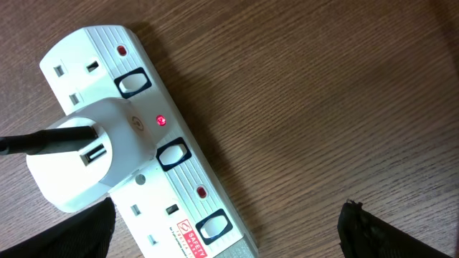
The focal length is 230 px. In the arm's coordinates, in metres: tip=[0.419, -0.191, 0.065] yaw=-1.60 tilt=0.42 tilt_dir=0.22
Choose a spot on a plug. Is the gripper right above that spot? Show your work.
Plug: at (75, 175)
Where the gripper would land: (238, 174)
Gap right in the image ≈ -0.082 m
Gap up in the image ≈ 0.009 m
Image right, in the arm's axes = (cos(yaw), sin(yaw)) = (cos(-1.60), sin(-1.60)) = (-0.029, -1.000)
Image up, in the arm's axes = (-sin(yaw), cos(yaw)) = (1.000, -0.029)
Move = gap right × image right + gap up × image up = -0.082 × (-0.029, -1.000) + 0.009 × (1.000, -0.029) = (0.011, 0.082) m
Goal = tip + move = (0.419, -0.191) + (0.011, 0.082) = (0.430, -0.109) m
Length of the move = √(0.011² + 0.082²) = 0.083 m
Lined up (within 0.02 m)? 0.083 ≥ 0.02, so no
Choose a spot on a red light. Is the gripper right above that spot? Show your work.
Red light: at (160, 118)
Where the gripper would land: (238, 174)
Gap right in the image ≈ -0.050 m
Gap up in the image ≈ 0.040 m
Image right, in the arm's axes = (cos(yaw), sin(yaw)) = (cos(-1.60), sin(-1.60)) = (-0.029, -1.000)
Image up, in the arm's axes = (-sin(yaw), cos(yaw)) = (1.000, -0.029)
Move = gap right × image right + gap up × image up = -0.050 × (-0.029, -1.000) + 0.040 × (1.000, -0.029) = (0.041, 0.049) m
Goal = tip + move = (0.419, -0.191) + (0.041, 0.049) = (0.460, -0.142) m
Length of the move = √(0.041² + 0.049²) = 0.064 m
Lined up (within 0.02 m)? 0.064 ≥ 0.02, so no
